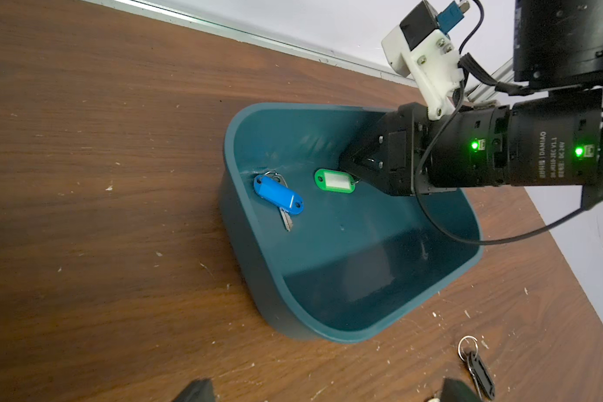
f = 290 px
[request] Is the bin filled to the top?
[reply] No
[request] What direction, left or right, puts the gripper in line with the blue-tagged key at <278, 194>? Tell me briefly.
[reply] Left!
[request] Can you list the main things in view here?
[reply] Teal bin, keys with tags, black robot arm, wooden table
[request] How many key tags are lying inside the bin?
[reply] Two
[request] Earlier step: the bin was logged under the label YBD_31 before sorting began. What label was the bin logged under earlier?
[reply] YBD_31
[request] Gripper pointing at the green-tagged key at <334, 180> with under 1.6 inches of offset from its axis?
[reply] yes
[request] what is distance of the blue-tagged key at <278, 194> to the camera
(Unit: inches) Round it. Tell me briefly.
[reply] About 10 inches from the camera.
